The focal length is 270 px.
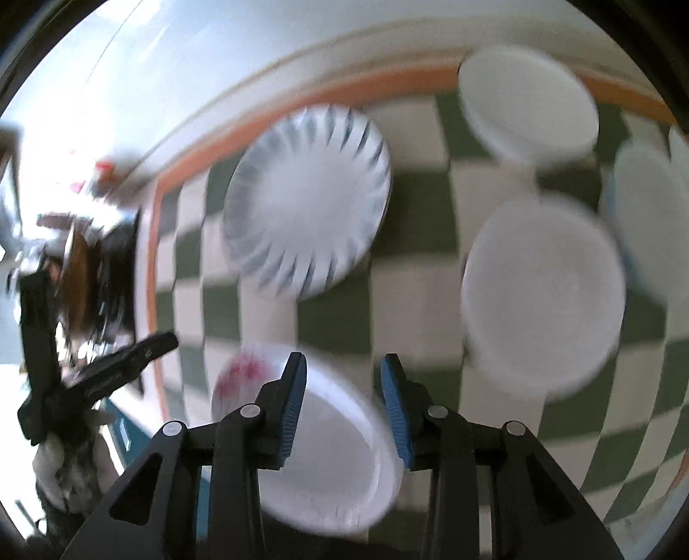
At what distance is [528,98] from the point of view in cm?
15.3

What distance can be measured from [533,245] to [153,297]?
0.54 metres

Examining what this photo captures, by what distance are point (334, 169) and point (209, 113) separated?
0.23 meters

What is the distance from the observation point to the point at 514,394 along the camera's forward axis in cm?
18.7

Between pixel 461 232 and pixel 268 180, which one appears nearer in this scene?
pixel 461 232

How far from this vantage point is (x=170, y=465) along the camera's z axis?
0.162 ft

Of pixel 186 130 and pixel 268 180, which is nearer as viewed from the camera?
pixel 268 180

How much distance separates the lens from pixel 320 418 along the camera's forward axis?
0.24 metres

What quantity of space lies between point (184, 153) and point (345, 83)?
29.9cm

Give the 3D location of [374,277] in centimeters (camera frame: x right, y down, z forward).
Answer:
(2.6, -1.4, 23.5)

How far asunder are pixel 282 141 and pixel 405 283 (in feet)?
0.67

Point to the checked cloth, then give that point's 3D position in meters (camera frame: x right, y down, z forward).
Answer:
(413, 207), at (0.059, -0.074, 0.219)

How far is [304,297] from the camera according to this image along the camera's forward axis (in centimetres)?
26.3

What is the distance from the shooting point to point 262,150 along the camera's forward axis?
0.869 feet

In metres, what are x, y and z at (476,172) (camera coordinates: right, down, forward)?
(0.113, -0.104, 0.195)

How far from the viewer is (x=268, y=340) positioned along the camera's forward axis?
28.3 centimetres

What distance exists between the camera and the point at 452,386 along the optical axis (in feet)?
0.69
